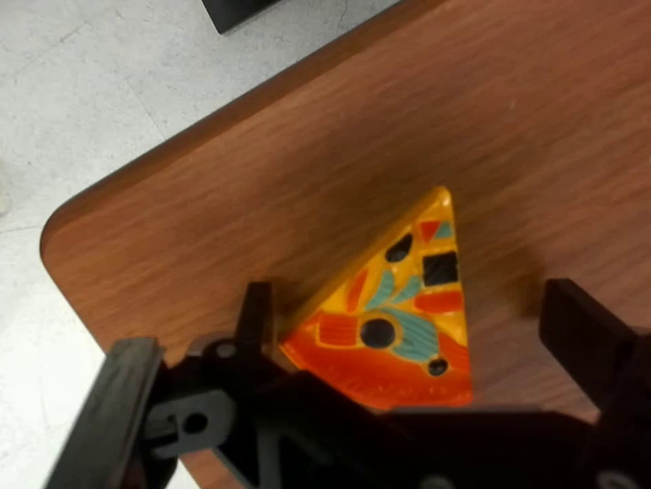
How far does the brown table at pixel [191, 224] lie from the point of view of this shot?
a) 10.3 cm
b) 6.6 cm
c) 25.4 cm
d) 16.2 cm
d)
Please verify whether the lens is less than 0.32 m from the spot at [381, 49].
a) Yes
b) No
a)
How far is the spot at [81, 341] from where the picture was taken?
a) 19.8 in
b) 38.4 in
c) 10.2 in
b)
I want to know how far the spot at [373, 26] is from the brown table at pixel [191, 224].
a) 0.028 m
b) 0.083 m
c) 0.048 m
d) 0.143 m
b)
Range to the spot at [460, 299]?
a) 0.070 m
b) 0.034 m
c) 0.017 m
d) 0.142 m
d)
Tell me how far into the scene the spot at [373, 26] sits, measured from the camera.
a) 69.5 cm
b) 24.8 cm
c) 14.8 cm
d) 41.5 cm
c)
